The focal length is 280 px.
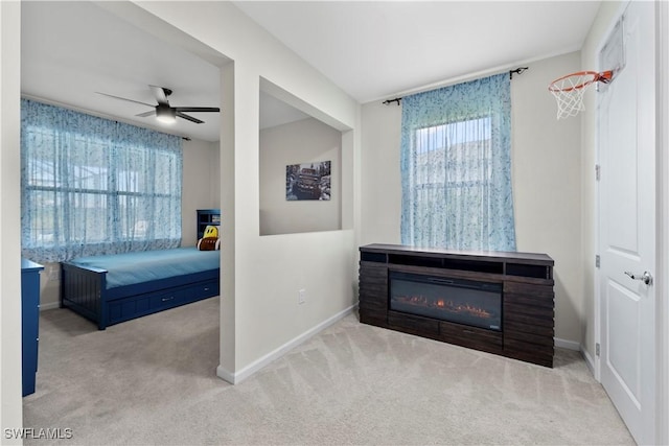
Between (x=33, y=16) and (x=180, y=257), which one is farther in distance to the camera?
(x=180, y=257)

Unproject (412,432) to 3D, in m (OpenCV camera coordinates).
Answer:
(0.44, 1.18, 1.59)

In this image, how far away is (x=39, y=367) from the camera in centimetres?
229

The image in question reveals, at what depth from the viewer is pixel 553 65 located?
2.66m

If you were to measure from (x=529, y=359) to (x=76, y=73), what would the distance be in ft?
16.9

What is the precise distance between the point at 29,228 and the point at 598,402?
588 cm

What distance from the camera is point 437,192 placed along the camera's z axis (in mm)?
3201

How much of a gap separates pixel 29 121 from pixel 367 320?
15.8ft

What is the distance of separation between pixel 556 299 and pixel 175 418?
3.24 m

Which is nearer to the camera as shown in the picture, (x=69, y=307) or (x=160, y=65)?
(x=160, y=65)

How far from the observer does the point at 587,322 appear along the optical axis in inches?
92.8

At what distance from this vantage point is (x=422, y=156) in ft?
10.8

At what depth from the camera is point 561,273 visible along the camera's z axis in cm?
264

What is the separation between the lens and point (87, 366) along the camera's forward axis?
90.5 inches

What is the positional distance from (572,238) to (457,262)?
3.34 ft

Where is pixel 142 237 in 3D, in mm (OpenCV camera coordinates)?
(-3161, 241, 4664)

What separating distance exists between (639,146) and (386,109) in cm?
253

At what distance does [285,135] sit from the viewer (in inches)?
176

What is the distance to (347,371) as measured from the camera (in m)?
2.22

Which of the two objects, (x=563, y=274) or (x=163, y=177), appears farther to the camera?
(x=163, y=177)

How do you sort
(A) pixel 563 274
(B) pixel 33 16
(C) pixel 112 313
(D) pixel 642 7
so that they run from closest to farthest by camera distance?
(D) pixel 642 7 → (B) pixel 33 16 → (A) pixel 563 274 → (C) pixel 112 313

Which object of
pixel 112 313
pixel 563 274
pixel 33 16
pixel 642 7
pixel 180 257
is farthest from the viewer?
pixel 180 257

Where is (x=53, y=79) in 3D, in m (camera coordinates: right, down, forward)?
(-3.10, -1.58, 3.13)
